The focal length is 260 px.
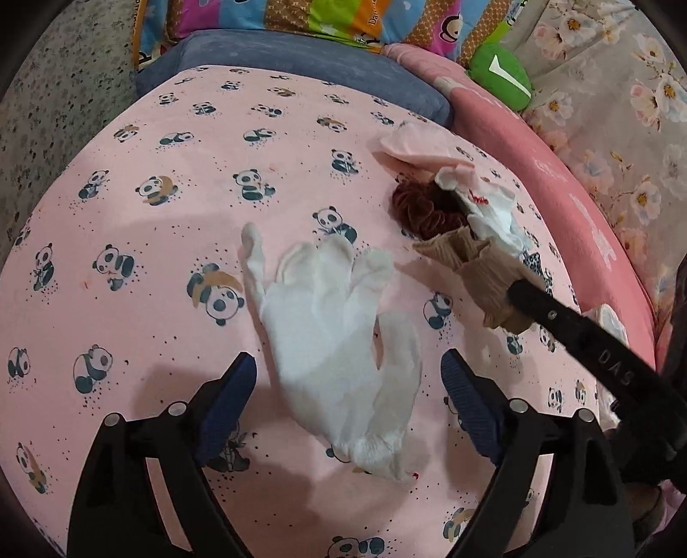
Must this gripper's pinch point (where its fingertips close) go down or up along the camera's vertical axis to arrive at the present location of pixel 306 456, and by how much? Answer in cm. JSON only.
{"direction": "down", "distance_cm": 5.0}

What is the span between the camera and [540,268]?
0.709 ft

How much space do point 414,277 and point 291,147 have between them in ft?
0.506

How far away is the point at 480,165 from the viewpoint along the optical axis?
13.85 inches

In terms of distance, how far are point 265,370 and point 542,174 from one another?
63.7cm

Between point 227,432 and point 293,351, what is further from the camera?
point 293,351

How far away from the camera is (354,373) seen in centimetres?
13.3

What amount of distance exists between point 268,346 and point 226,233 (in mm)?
75

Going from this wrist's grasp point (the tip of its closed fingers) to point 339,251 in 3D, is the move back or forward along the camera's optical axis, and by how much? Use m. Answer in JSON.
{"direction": "forward", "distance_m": 0.038}

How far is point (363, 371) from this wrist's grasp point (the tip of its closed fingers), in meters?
0.016

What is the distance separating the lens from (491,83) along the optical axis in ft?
2.611

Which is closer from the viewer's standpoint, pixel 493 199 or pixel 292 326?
pixel 292 326

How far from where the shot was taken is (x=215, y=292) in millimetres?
131

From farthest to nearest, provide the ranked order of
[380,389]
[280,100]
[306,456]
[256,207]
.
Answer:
1. [280,100]
2. [256,207]
3. [380,389]
4. [306,456]

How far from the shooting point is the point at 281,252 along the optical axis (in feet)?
0.516

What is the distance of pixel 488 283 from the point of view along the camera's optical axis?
0.151 metres

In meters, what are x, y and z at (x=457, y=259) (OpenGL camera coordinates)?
(0.069, 0.014, -0.158)

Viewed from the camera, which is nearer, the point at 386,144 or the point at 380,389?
the point at 380,389

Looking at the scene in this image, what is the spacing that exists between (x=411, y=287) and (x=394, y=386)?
0.234 ft

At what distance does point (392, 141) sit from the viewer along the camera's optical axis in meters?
0.230

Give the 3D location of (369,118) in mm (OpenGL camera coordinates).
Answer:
(26, 210, -293)

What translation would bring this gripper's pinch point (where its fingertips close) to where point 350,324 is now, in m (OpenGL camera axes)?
(0.001, 0.011, -0.016)

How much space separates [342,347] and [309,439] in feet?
0.170

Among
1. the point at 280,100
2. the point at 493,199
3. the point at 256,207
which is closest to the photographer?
the point at 256,207

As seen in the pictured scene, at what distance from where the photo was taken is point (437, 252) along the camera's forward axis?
15.9cm

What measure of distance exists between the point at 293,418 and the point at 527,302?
14.3 cm

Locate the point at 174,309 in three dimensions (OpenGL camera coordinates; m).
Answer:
(-0.093, -0.015, -0.118)
